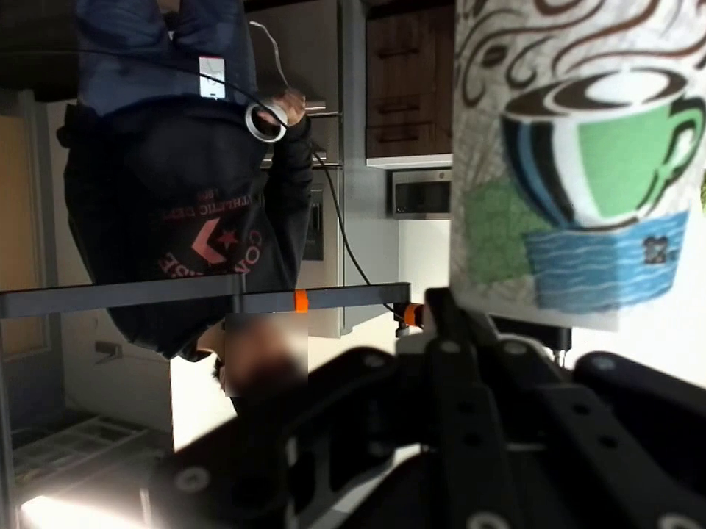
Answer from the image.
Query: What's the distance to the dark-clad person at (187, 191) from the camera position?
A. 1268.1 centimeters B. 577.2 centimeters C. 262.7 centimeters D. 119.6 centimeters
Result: D. 119.6 centimeters
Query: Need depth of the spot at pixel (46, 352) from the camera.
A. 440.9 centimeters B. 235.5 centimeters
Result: A. 440.9 centimeters
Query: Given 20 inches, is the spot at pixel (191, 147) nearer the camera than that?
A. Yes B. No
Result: B. No
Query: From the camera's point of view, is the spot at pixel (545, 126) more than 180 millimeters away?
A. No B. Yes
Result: A. No
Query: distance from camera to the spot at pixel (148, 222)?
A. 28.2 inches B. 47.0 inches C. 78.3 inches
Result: B. 47.0 inches
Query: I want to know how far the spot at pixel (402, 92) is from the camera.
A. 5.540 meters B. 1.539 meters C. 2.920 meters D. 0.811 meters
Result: C. 2.920 meters
